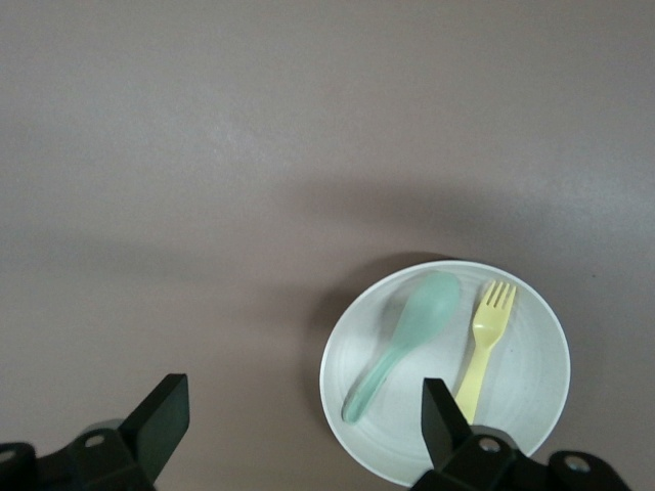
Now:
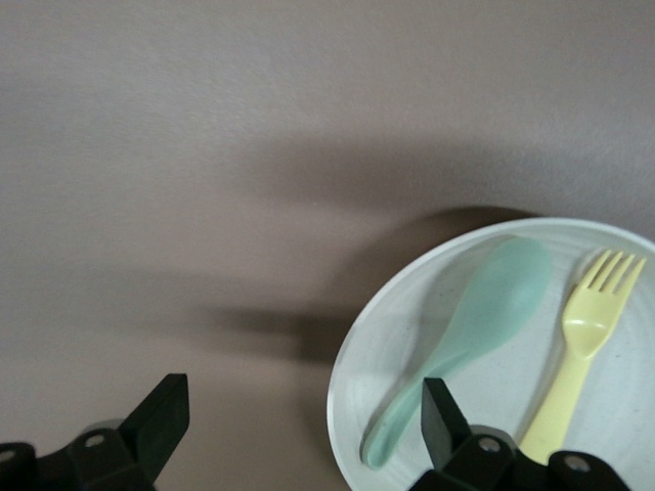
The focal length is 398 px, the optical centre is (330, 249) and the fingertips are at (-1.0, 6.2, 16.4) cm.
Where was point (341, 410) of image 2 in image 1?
[329, 383]
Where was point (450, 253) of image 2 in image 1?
[398, 279]
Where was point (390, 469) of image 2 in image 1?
[362, 427]
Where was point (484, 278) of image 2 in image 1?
[419, 296]
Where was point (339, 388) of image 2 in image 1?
[327, 367]
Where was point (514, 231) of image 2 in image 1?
[438, 267]
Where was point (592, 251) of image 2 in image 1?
[487, 281]
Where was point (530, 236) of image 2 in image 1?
[448, 271]
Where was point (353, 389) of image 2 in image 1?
[337, 368]
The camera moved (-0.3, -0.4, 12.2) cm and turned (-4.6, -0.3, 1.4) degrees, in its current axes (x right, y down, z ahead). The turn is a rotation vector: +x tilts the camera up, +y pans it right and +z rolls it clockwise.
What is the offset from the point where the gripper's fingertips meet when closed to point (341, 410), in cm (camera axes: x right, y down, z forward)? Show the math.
Match in image 1: (329, 383)
Lens distortion: small
Without the rotation = (329, 383) rotated by (4.6, 0.3, -1.4) degrees = (334, 348)
Parallax in y = 348 - 410 = -62 px
Pixels from centre = 348 - 249 = 99 px
Depth = (focal length * move down - pixels from centre * move ahead) / parallax = (398 * (-0.4) - 99 * 12.2) / (-62) = (-159.2 - 1207.8) / (-62) = -1367 / (-62) = 22.0 cm
Right of the camera = (x - centre x) * depth / focal length = (341 - 330) * 22.0 / 398 = 0.6 cm
Down from the camera = (y - centre y) * depth / focal length = (410 - 249) * 22.0 / 398 = 8.9 cm
From the fingertips = (right, down, depth) - fingertips = (0.6, 8.9, 22.0) - (-1.0, 6.2, 16.4) = (1.6, 2.7, 5.6) cm
Would the fingertips close on that exact spot? no
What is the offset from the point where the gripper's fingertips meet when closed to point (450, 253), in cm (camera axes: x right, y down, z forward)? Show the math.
Match in image 1: (398, 279)
Lens distortion: small
Without the rotation = (398, 279) rotated by (4.6, 0.3, -1.4) degrees = (400, 245)
Parallax in x = 400 - 450 = -50 px
Pixels from centre = 400 - 330 = 70 px
Depth = (focal length * move right - pixels from centre * move ahead) / parallax = (398 * (-0.3) - 70 * 12.2) / (-50) = (-119.4 - 854) / (-50) = -973.4 / (-50) = 19.5 cm
Right of the camera = (x - centre x) * depth / focal length = (450 - 330) * 19.5 / 398 = 5.9 cm
Down from the camera = (y - centre y) * depth / focal length = (253 - 249) * 19.5 / 398 = 0.2 cm
From the fingertips = (right, down, depth) - fingertips = (5.9, 0.2, 19.5) - (-1.0, 6.2, 16.4) = (6.9, -6.0, 3.1) cm
Would the fingertips close on that exact spot? no
